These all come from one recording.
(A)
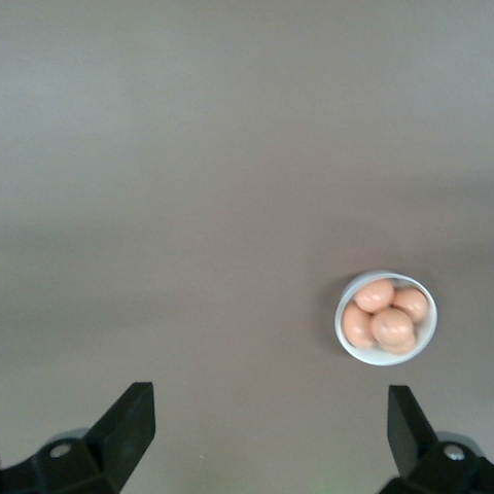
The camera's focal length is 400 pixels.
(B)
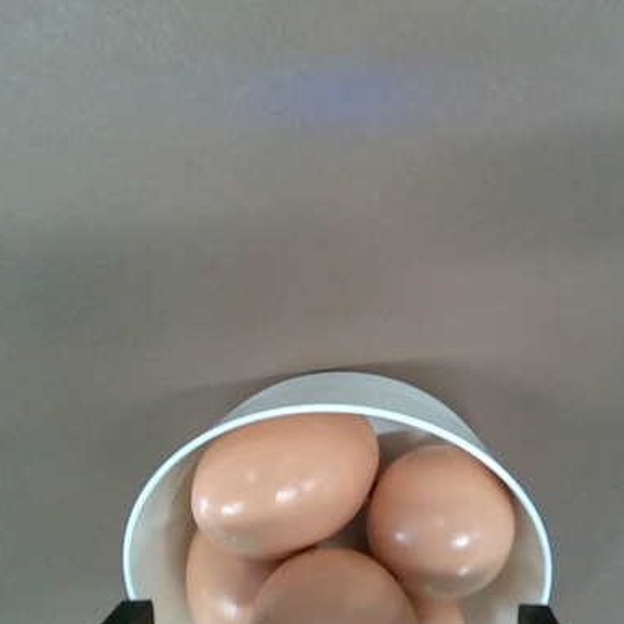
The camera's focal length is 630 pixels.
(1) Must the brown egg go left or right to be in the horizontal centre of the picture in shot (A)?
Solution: left
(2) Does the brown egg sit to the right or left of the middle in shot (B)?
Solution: right
